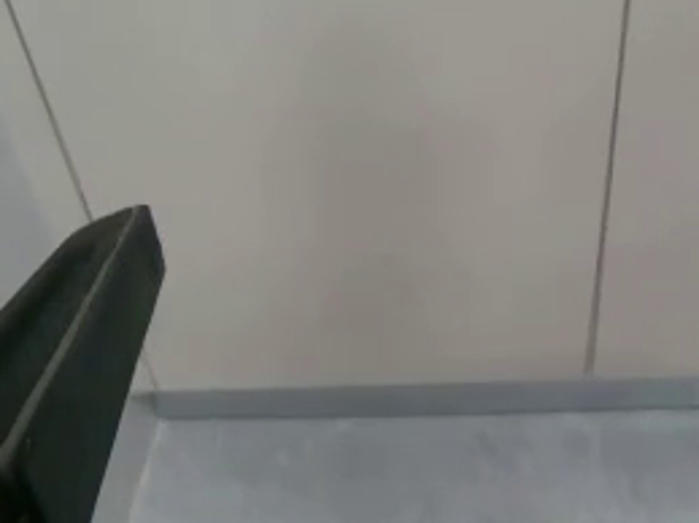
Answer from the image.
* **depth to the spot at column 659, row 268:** 26.0 inches
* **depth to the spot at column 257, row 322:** 28.6 inches
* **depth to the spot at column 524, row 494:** 31.4 inches
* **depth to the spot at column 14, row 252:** 24.8 inches
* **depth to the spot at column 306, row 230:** 26.0 inches
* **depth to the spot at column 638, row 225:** 25.0 inches
